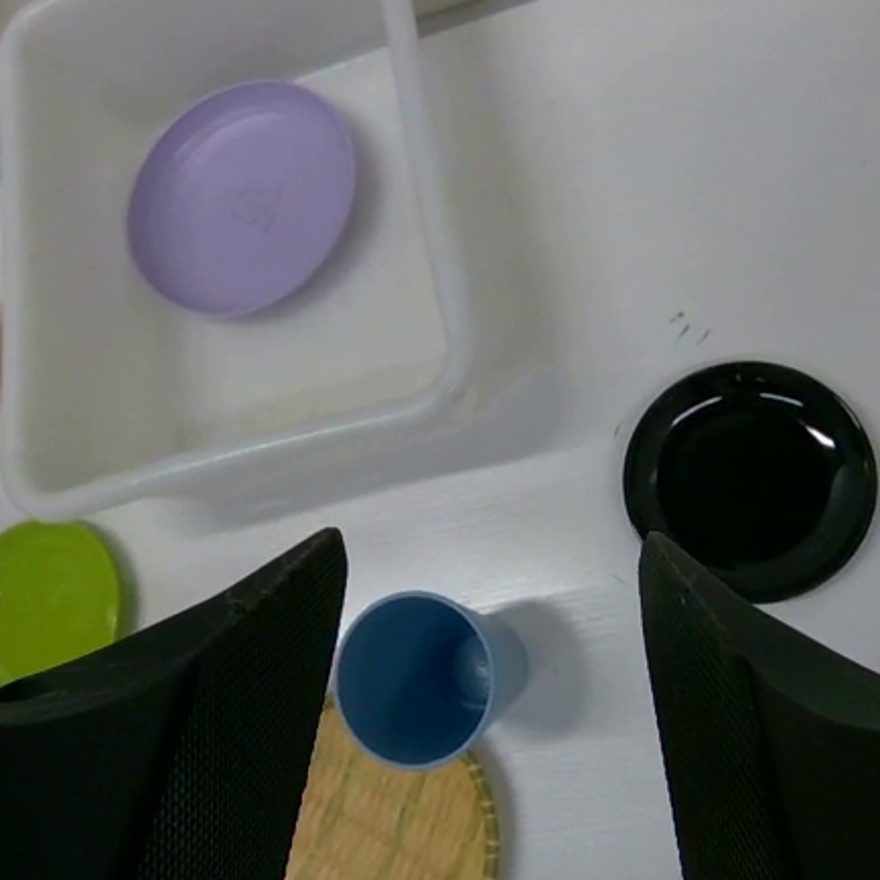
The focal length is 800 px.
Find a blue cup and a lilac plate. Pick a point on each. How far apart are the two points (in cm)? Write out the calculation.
Blue cup: at (428, 670), depth ≈ 49.5 cm
Lilac plate: at (244, 189), depth ≈ 63.3 cm
Offset in the image plane ≈ 38.2 cm
Depth offset = 63.3 - 49.5 = 13.8 cm
Straight-line distance = √(offset in the image plane² + depth offset²) = √(38.2² + 13.8²) = 40.6 cm
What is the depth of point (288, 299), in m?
0.612
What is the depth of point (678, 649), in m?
0.108
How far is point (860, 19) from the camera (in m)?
0.552
